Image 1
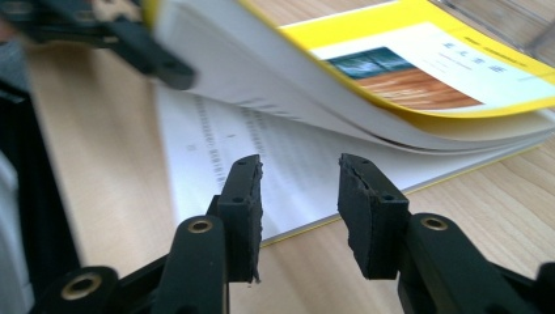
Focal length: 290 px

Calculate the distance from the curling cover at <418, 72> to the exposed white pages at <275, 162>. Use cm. 12.3
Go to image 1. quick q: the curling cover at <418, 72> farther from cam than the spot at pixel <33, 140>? nope
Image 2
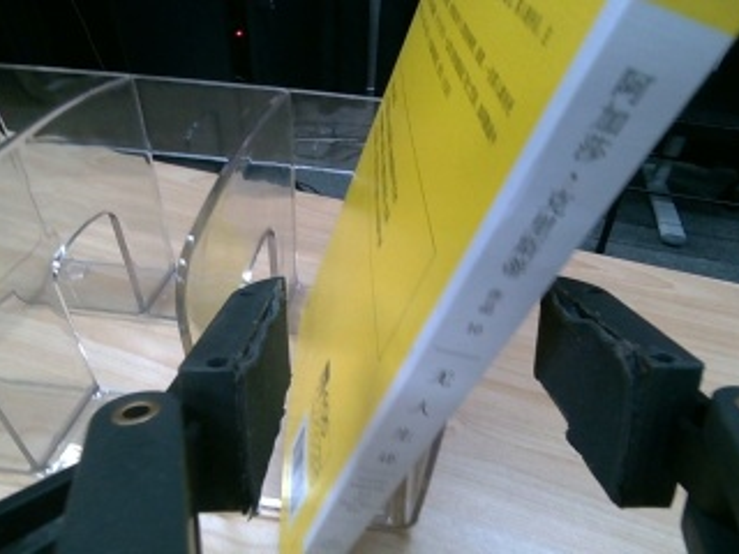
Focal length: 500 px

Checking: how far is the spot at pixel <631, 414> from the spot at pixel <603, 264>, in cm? 31.3
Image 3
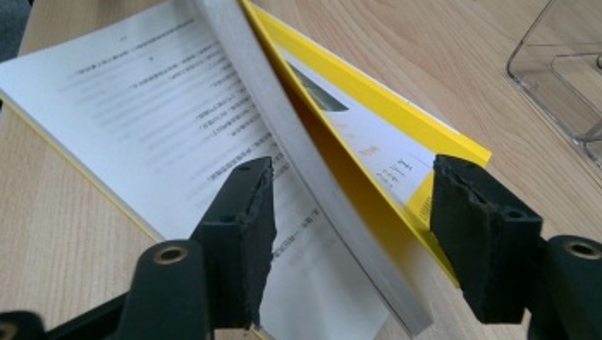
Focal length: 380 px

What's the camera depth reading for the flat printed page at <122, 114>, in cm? 19.7
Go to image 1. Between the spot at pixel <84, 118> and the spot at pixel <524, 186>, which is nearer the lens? spot at pixel <524, 186>
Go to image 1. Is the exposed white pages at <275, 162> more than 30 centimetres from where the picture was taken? nope
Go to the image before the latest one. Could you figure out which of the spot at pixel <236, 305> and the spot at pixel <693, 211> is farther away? spot at pixel <693, 211>
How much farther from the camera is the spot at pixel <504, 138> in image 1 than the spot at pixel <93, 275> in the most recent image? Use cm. 2.6
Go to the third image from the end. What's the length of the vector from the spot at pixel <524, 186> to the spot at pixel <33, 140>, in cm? 37.9
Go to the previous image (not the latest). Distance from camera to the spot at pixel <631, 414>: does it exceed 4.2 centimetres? yep
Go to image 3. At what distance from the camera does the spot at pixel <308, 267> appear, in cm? 16.0
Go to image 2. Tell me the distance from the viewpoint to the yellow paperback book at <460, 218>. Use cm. 8.6
